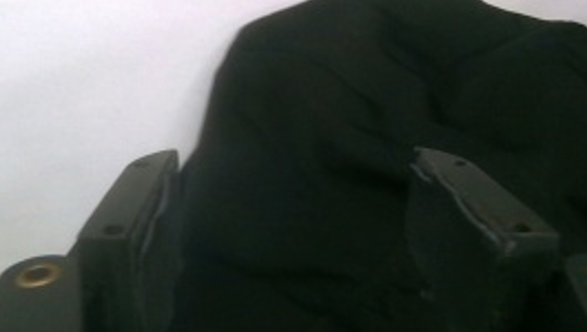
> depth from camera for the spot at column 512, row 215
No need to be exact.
I'd estimate 8 cm.
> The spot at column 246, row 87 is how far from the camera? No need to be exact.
It's roughly 20 cm from the lens.
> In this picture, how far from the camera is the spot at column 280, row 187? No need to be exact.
18 cm from the camera.
